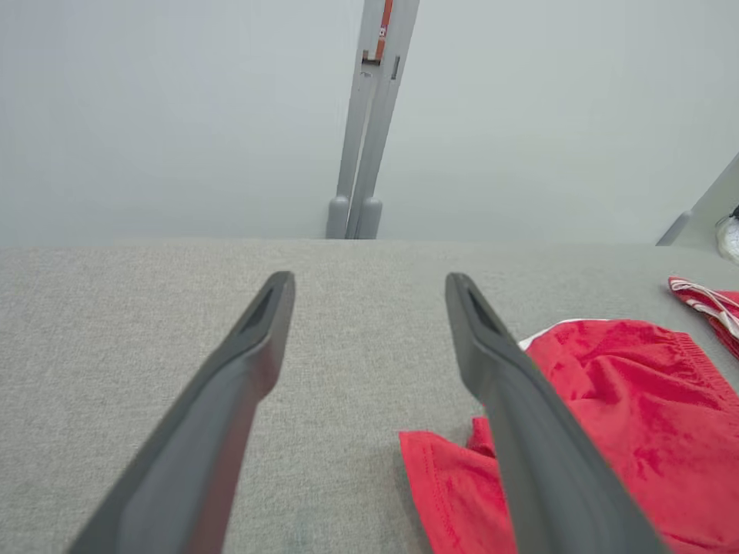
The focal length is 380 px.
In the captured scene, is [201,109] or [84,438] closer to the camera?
[84,438]

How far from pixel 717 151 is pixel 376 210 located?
2.884 ft

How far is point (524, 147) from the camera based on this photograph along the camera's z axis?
75.8 centimetres

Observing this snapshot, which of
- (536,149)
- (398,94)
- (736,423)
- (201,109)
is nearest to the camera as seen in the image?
(736,423)

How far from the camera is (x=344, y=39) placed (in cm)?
54.6

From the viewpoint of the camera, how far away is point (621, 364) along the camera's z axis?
1.082 ft

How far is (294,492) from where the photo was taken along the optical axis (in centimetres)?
22.8

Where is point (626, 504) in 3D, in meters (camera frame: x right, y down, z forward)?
(0.037, 0.032, 0.054)

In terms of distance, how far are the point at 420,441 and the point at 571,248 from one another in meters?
0.416

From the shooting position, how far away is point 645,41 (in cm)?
65.9

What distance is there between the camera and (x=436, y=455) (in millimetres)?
221

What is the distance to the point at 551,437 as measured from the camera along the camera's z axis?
0.063 metres

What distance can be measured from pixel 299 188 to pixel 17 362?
51.8cm

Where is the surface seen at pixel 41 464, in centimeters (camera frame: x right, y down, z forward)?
(-19.5, 11.2, 21.2)

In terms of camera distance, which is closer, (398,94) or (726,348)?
(726,348)

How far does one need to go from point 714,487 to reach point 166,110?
72.9 centimetres

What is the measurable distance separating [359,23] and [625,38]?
485 mm

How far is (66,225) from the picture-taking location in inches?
24.59

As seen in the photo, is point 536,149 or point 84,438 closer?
point 84,438

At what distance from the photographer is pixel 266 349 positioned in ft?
0.265

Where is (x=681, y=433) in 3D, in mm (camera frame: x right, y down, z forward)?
(225, 113, 270)

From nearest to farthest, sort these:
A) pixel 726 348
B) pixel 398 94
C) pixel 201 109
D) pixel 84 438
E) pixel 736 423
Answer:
1. pixel 84 438
2. pixel 736 423
3. pixel 726 348
4. pixel 201 109
5. pixel 398 94

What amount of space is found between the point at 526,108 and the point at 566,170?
0.212 meters
